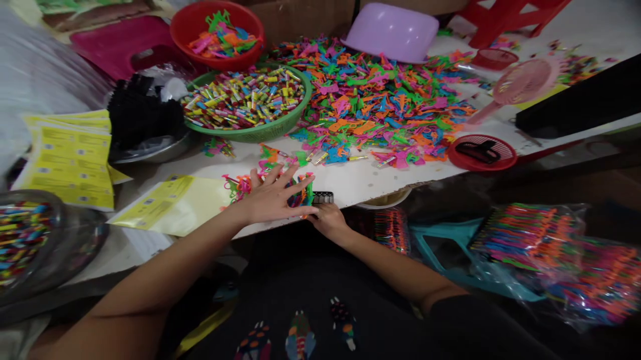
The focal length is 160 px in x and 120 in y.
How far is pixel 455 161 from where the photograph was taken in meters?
0.43

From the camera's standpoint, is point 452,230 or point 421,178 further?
point 452,230

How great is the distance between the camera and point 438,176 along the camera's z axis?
42.4 centimetres

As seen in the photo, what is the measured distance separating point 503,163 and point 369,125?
36.5 cm

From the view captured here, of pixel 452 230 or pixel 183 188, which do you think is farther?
pixel 452 230

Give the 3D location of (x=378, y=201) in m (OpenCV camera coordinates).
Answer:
(0.266, 0.116, 0.646)

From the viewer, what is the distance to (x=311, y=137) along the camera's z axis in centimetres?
49.0

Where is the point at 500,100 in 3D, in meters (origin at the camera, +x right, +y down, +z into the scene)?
(0.440, -0.249, 0.373)

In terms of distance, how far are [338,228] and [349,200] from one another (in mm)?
122

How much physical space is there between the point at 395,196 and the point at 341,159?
372 mm

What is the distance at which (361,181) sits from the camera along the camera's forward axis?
434 mm

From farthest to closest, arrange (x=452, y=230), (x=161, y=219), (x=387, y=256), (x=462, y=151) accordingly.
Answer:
(x=452, y=230) > (x=462, y=151) > (x=161, y=219) > (x=387, y=256)

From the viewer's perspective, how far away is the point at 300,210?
257mm

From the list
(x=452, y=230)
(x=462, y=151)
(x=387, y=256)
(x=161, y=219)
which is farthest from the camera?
(x=452, y=230)

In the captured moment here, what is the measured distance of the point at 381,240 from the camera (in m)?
0.64

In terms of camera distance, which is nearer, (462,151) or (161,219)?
(161,219)

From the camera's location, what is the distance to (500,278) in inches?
18.49

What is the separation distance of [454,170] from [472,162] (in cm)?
4.4

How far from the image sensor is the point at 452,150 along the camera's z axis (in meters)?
0.42

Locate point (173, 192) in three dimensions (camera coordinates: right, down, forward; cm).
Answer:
(-39.7, 4.4, 44.8)

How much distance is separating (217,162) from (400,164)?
0.54 m

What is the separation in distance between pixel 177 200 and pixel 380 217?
27.95 inches

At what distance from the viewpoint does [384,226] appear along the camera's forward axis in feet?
2.18
